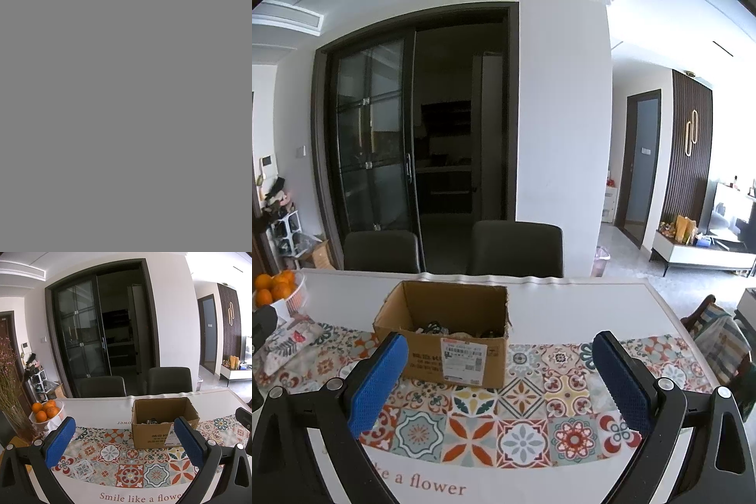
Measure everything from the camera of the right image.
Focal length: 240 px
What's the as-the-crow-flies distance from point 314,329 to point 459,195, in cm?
314.6cm

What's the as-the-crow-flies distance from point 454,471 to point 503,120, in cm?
178.3cm

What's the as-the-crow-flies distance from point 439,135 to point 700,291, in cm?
391.4cm

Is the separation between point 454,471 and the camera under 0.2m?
no

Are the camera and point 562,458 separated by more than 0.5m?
no

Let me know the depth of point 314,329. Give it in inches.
18.4in

